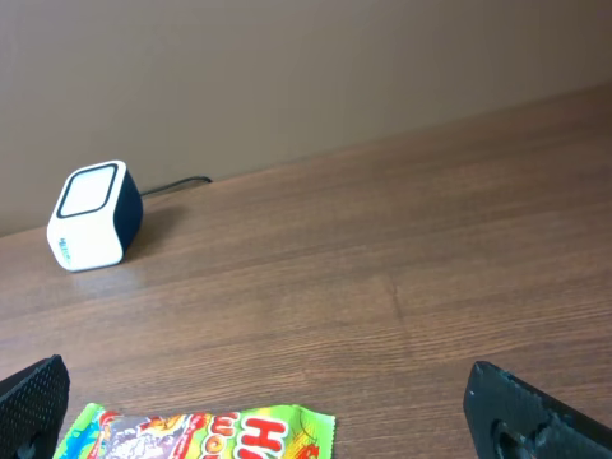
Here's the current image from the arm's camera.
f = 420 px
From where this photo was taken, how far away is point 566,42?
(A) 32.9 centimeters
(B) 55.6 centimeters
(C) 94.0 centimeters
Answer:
(B)
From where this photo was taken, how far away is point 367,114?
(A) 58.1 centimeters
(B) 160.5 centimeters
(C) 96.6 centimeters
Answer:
(A)
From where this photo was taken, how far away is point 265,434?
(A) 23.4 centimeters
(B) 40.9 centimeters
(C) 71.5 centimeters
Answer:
(A)
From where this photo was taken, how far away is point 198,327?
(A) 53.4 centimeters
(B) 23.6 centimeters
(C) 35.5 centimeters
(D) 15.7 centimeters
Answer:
(C)
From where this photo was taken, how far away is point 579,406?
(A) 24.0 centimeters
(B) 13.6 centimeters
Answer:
(A)
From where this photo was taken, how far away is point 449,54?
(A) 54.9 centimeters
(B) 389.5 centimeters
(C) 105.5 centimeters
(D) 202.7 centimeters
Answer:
(A)
